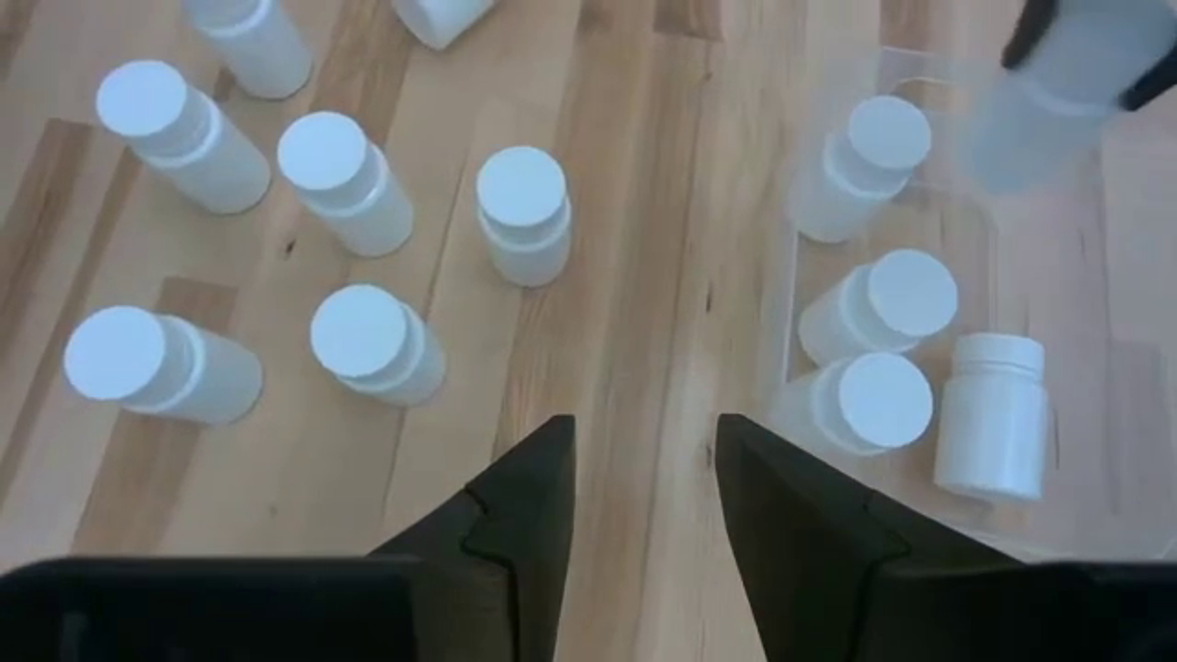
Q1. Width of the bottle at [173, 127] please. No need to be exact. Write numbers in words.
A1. Four centimetres

